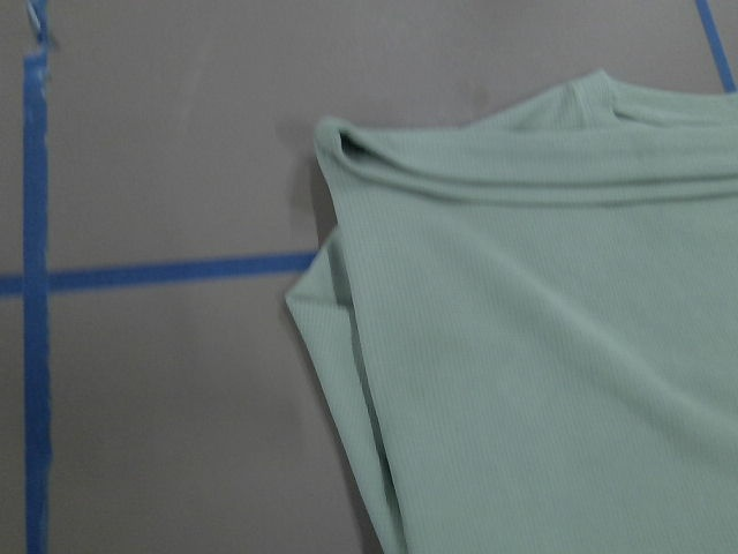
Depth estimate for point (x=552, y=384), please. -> 0.258 metres
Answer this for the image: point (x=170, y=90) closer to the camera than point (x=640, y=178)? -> yes
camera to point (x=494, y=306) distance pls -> 0.262 metres
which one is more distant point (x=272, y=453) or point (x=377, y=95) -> point (x=377, y=95)
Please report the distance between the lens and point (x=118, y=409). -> 0.222 metres
